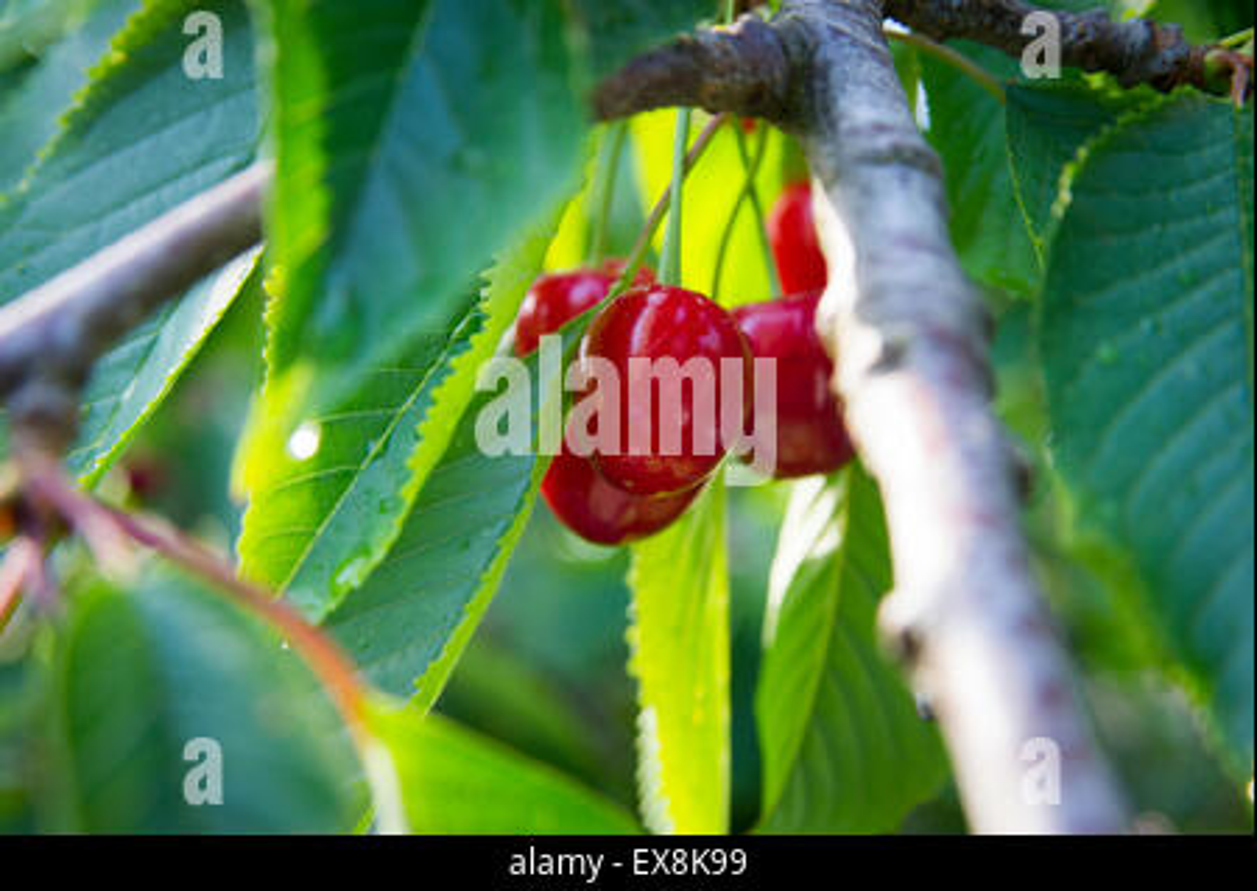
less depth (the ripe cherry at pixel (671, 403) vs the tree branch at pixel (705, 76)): tree branch
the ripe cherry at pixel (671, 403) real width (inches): 1
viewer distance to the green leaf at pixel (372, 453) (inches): 9
